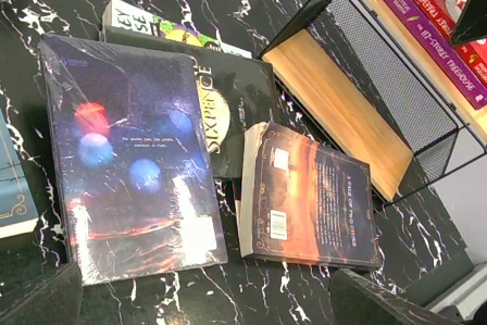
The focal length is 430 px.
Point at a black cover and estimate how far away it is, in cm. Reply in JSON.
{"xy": [140, 205], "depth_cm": 37.3}
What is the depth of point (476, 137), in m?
0.52
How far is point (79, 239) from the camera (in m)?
0.34
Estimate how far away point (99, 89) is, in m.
0.37
